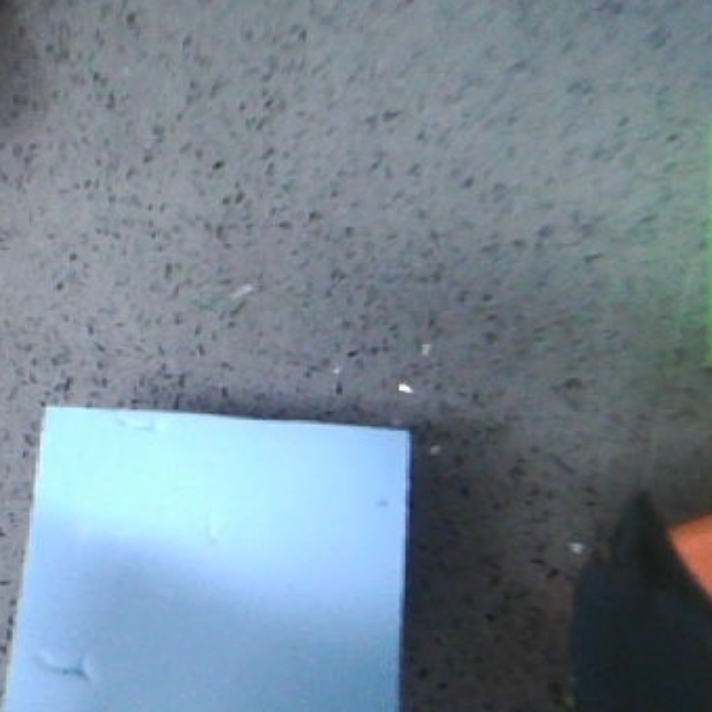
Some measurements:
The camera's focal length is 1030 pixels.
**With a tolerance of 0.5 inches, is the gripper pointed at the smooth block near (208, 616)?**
No.

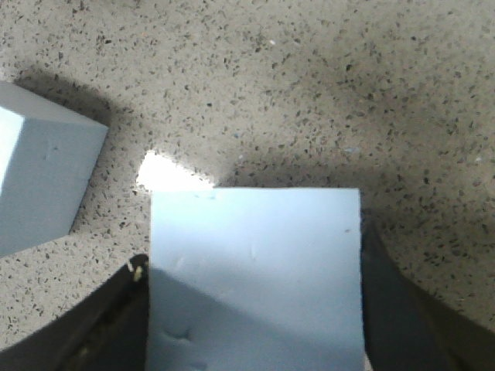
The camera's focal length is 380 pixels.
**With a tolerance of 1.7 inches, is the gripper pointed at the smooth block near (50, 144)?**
No.

